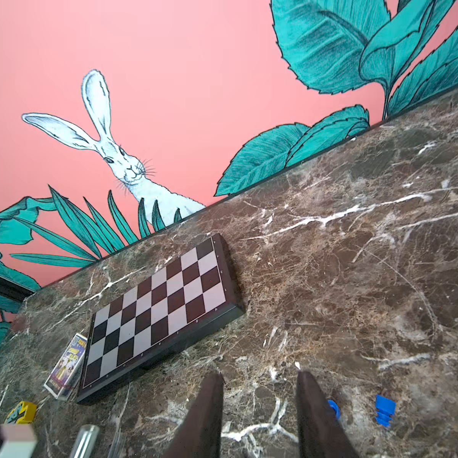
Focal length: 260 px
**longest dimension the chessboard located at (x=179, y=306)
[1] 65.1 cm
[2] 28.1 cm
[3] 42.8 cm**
2

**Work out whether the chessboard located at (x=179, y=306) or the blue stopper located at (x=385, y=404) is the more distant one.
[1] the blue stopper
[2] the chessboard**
2

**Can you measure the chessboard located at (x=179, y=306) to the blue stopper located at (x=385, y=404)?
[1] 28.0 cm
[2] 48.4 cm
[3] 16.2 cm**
1

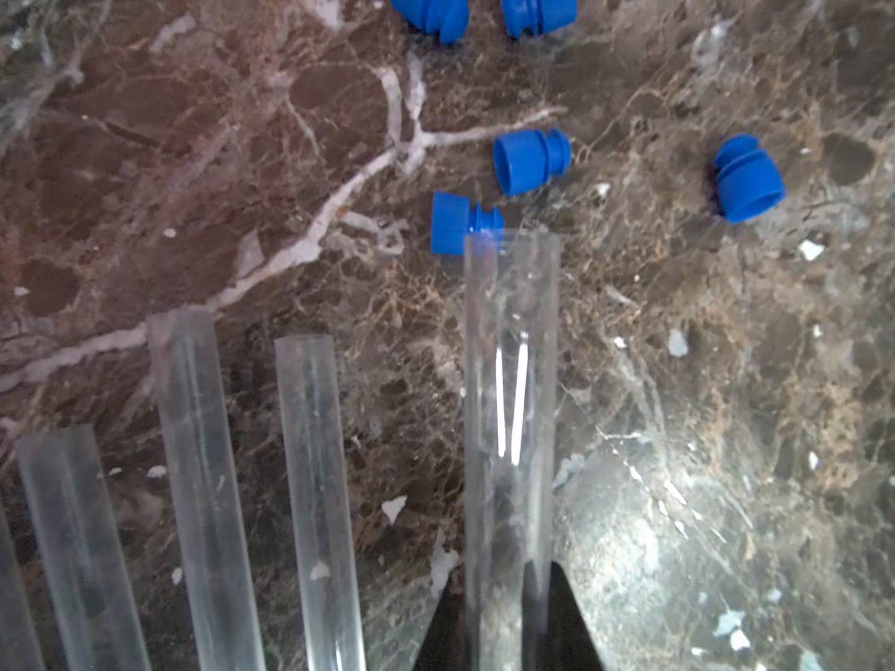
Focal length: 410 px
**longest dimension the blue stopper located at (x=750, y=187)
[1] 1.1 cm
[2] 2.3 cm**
2

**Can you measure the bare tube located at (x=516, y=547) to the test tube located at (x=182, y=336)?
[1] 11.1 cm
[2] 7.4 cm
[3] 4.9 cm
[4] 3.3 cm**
1

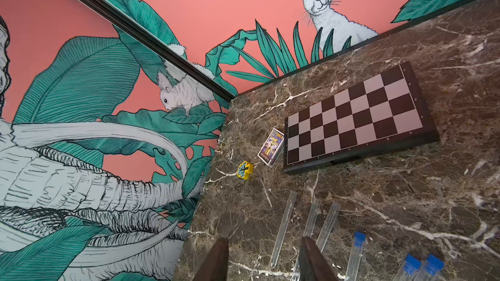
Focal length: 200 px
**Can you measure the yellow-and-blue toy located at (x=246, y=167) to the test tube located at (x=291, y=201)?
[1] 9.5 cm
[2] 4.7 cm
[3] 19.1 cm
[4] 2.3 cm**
3

